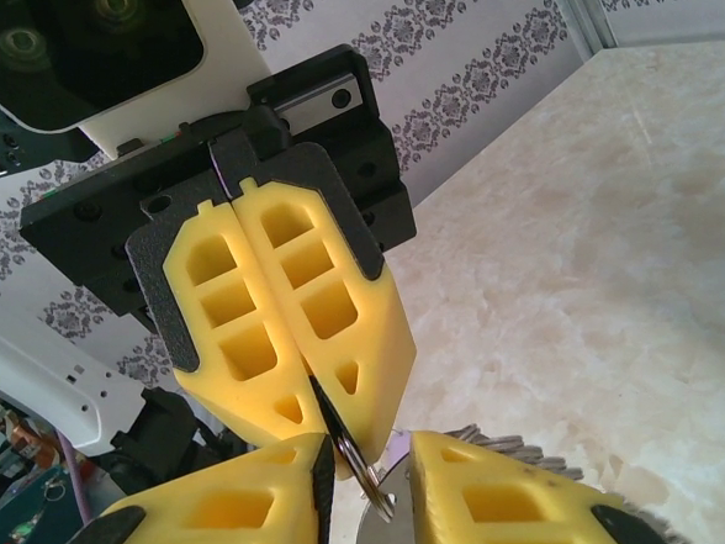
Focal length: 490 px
1. Give the depth of pixel column 693, row 36 relative to the camera.
[A] 31.9 cm
[B] 61.3 cm
[B]
2. Is pixel column 96, row 204 nearer the camera than pixel column 369, row 439 is?
[A] No
[B] Yes
[A]
3. Which is more close to camera, pixel column 295, row 473 or pixel column 32, row 501?
[A] pixel column 32, row 501
[B] pixel column 295, row 473
[B]
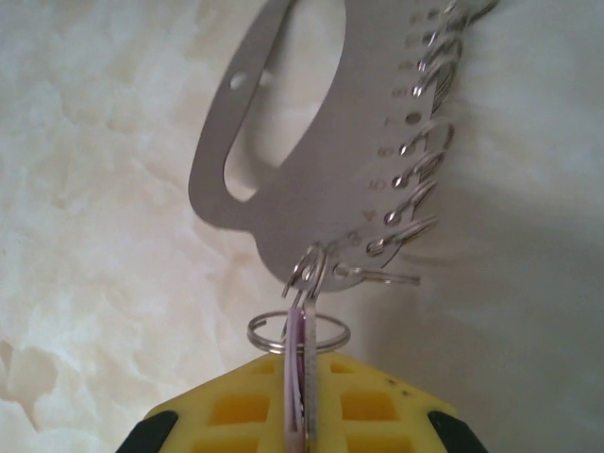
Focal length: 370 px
4. Give the depth of pixel column 582, row 156 relative to the camera.
[A] 16.3 cm
[B] 7.0 cm
[C] 10.7 cm
[D] 24.9 cm
[C]
5. Is pixel column 387, row 327 nearer the camera than pixel column 99, row 168 is?
[A] Yes
[B] No
[A]
6. Which is more close to camera, pixel column 197, row 243 or pixel column 476, row 132?
[A] pixel column 476, row 132
[B] pixel column 197, row 243
[A]
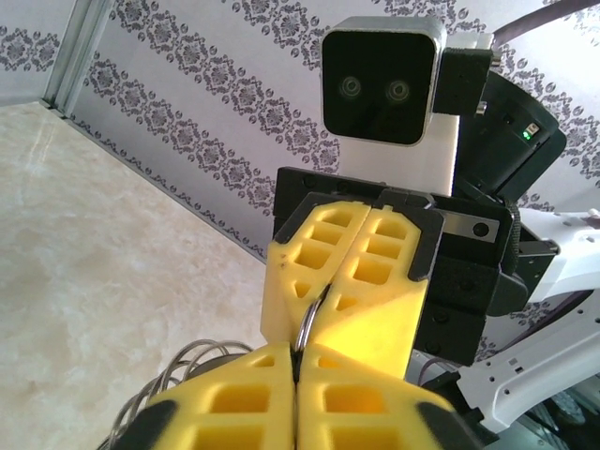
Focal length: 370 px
7. Give the depth of pixel column 598, row 281 relative to the camera.
[A] 28.4 cm
[B] 68.7 cm
[C] 44.1 cm
[A]
8. Is pixel column 468, row 261 nearer the camera than pixel column 37, row 383 is?
[A] No
[B] Yes
[B]
9. Which is more close to camera, pixel column 275, row 348 or pixel column 30, row 371?
[A] pixel column 30, row 371
[B] pixel column 275, row 348
[B]
